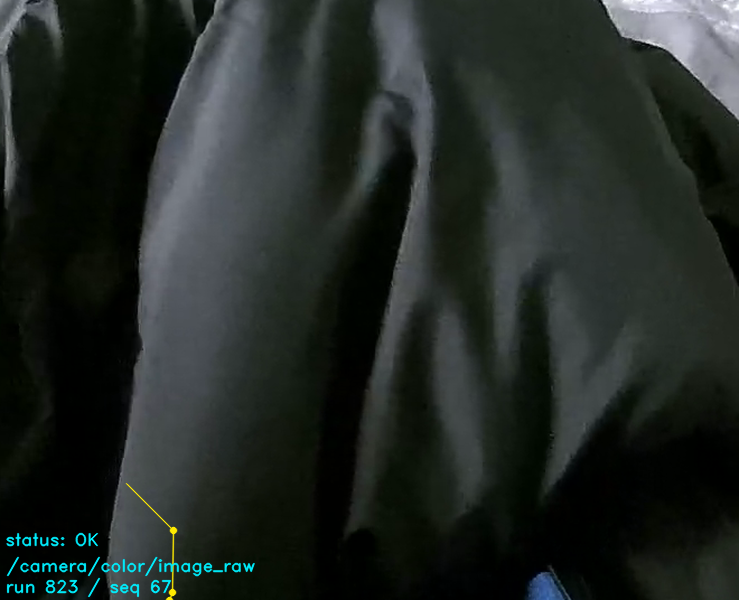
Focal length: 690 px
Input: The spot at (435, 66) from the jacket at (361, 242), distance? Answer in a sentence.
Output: Going straight from the spot at (435, 66) to the jacket at (361, 242) covers 44 mm.
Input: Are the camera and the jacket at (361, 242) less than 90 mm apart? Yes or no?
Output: no
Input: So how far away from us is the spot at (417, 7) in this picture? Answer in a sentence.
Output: The distance from the camera to the spot at (417, 7) is 144 mm.
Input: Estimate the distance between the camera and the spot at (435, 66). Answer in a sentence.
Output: Judging by eye, the spot at (435, 66) is 131 mm from the camera.
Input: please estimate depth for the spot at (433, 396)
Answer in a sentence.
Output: The spot at (433, 396) appears at a camera distance of 104 mm.
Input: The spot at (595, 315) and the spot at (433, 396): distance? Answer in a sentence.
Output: distance from the spot at (595, 315) to the spot at (433, 396) is roughly 29 mm
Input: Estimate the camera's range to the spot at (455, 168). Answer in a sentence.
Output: The estimated depth of the spot at (455, 168) from the camera is 119 mm.
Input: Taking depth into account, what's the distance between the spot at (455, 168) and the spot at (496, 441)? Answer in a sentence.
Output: In the real scene, the spot at (455, 168) and the spot at (496, 441) are separated by 48 mm, point to point.
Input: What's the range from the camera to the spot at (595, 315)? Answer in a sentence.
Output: The spot at (595, 315) is at a depth of 106 mm.
